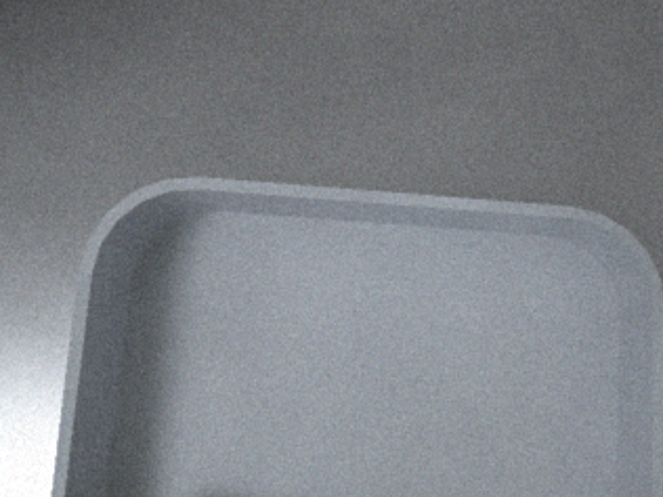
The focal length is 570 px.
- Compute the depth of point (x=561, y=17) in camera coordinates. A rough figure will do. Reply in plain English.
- The depth is 5 inches.
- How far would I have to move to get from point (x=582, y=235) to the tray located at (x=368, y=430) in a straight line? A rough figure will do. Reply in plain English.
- That's roughly 2 inches.
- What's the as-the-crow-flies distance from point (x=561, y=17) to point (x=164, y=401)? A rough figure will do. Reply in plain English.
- Best guess: 5 inches.
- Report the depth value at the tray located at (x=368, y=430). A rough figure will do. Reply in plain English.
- Roughly 4 inches from the viewpoint.
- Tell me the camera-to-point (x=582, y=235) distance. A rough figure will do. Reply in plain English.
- It's about 4 inches away.
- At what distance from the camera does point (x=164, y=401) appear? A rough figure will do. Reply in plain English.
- 4 inches, roughly.
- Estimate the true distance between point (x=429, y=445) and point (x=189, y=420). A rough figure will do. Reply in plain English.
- Best guess: 2 inches.
